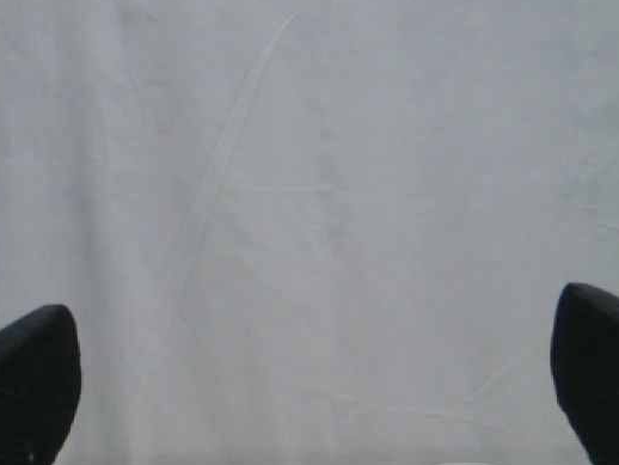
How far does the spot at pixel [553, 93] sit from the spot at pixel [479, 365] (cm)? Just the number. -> 32.5
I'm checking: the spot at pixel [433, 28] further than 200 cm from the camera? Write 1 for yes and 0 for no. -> 0
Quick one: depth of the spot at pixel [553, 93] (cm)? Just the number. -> 68.3
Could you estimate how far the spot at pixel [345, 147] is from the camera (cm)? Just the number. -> 73.1
